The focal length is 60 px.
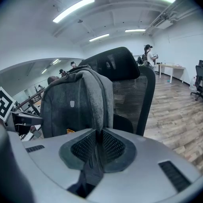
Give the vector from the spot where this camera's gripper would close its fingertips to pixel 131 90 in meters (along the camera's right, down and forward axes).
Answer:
(0.175, -0.110, 0.204)

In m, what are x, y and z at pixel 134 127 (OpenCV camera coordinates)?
(0.212, 0.167, 0.342)

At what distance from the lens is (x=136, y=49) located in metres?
3.25

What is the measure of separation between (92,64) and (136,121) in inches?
16.88

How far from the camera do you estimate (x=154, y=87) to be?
245 mm

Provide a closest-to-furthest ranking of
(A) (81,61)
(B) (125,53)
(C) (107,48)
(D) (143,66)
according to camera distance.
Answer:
(B) (125,53)
(D) (143,66)
(A) (81,61)
(C) (107,48)

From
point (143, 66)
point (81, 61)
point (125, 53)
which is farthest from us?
point (81, 61)

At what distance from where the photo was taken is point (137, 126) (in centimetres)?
32.5

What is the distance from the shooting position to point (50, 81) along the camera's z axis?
0.84 metres

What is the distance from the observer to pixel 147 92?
273 millimetres

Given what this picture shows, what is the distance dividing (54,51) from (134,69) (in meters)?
4.07

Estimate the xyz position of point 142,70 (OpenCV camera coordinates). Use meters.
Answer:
(0.216, -0.165, 0.261)

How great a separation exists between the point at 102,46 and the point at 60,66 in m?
4.06

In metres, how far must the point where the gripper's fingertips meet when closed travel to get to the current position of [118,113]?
0.29

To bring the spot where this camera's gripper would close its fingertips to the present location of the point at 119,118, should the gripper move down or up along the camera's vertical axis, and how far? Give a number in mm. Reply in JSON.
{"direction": "down", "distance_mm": 62}

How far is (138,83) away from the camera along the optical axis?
0.29 metres

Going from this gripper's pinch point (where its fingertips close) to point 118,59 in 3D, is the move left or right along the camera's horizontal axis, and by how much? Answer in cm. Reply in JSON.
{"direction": "right", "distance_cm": 9.2}

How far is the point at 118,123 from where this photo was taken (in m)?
0.38

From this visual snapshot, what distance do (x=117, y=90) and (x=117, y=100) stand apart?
60 mm

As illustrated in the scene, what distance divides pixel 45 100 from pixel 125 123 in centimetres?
44.3

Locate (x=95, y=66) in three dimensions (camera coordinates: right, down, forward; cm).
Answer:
(-3.6, -20.2, 30.8)

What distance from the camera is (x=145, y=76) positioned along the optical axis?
26.1 cm

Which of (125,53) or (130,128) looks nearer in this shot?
(125,53)

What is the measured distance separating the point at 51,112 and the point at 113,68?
0.34m

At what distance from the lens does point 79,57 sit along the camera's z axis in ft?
13.23

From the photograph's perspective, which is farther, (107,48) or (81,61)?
(107,48)

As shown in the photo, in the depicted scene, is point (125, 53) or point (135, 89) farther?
point (135, 89)
